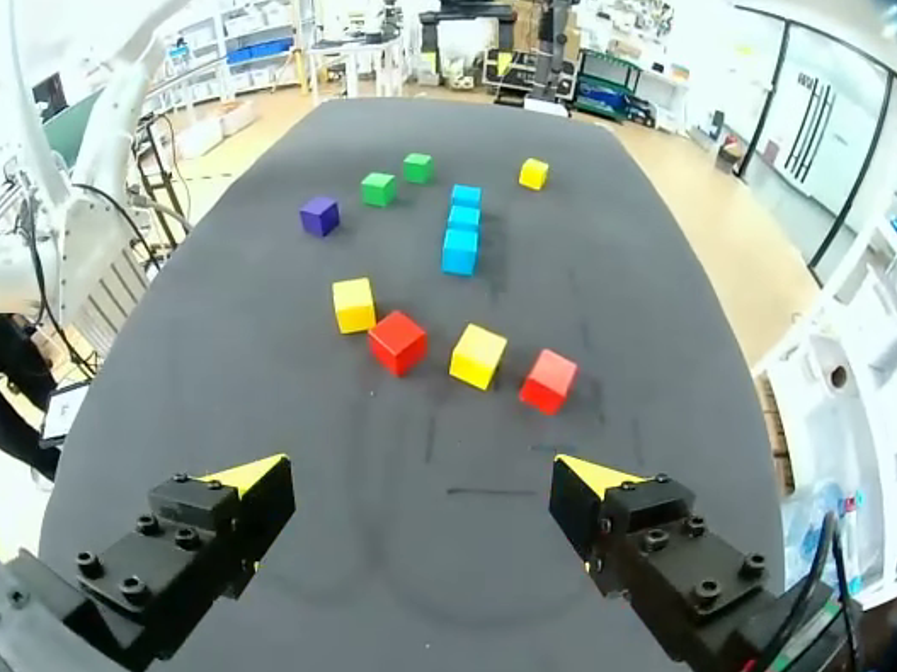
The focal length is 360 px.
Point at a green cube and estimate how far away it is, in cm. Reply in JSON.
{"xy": [380, 186], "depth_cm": 38.2}
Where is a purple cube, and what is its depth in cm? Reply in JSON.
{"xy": [319, 215], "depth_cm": 34.3}
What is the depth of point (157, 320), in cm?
28.8
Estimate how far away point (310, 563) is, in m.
0.18
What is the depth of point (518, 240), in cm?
37.5
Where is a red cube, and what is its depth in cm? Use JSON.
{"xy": [547, 388], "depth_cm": 23.4}
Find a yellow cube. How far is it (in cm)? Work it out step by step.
Pixel: (479, 351)
Opposite edges: (464, 382), (488, 331)
Size in pixels = sqrt((488 - 464)^2 + (382 - 331)^2) = 56 px
Actual size ≈ 4.1 cm
Depth = focal length * actual size / size in pixels = 360 * 4.1 / 56 = 26.4 cm
